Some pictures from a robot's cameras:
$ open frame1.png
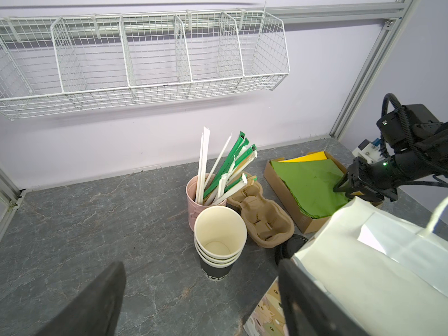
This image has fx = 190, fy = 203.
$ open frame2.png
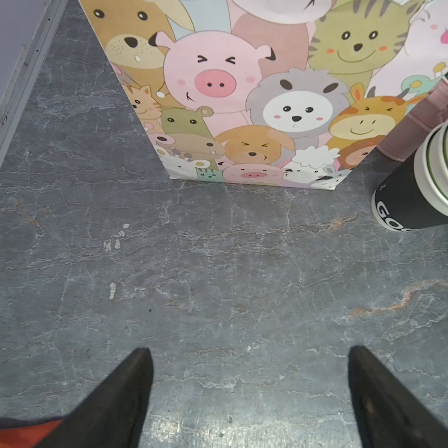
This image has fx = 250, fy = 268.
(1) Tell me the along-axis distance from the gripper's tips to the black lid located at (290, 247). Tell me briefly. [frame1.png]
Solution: 0.217 meters ahead.
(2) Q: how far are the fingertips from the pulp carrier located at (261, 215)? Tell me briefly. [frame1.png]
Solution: Close to 0.417 meters.
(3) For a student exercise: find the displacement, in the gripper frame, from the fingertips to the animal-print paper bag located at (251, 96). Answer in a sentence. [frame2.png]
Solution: Move the gripper 0.007 meters to the right, 0.081 meters up and 0.132 meters forward.
